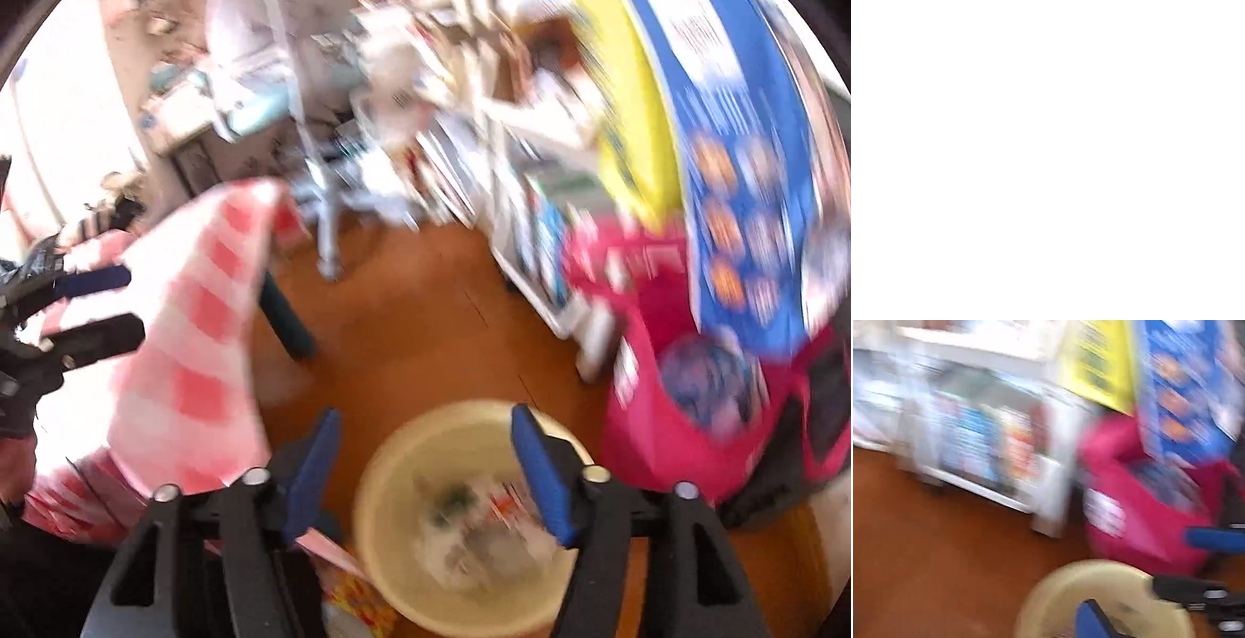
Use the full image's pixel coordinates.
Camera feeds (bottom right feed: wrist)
Can you estimate how far the point at (x=1013, y=621) is from the brown wood floor at (x=922, y=565) in centimeters? Digits only. Answer: 22.1
Depth estimate for the brown wood floor at (x=922, y=565), please. [centimeters] Digits only. Answer: 61.7
Report the depth value at the point at (x=1013, y=621). [centimeters] Digits only. Answer: 56.1
Guess how far the point at (x=987, y=469) is from the lens. [centimeters] Digits only. Answer: 69.0
